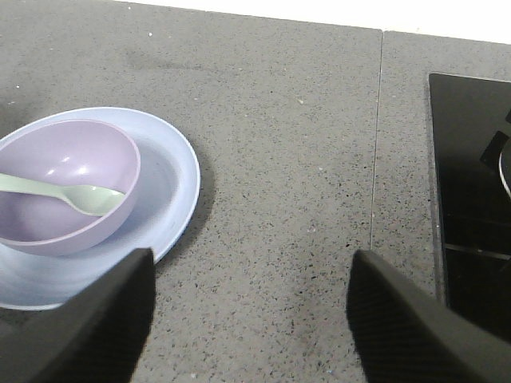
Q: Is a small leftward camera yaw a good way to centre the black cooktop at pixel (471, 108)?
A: No.
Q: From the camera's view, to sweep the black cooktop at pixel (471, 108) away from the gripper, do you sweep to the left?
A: No.
